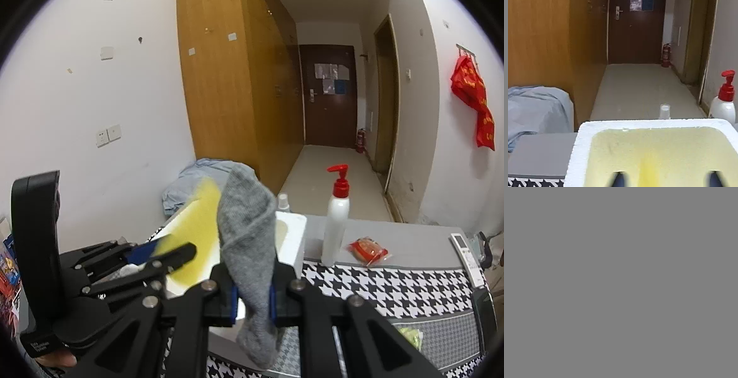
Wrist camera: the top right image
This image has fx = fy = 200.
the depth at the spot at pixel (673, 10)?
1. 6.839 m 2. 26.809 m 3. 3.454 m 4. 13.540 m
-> 3
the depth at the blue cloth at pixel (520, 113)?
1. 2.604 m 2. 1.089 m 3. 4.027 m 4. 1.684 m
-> 2
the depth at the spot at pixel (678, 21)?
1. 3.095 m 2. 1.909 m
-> 1
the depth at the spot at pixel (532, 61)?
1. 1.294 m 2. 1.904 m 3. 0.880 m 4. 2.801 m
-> 1
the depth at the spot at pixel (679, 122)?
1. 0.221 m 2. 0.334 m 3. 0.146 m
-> 1
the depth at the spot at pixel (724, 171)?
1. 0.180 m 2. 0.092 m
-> 1
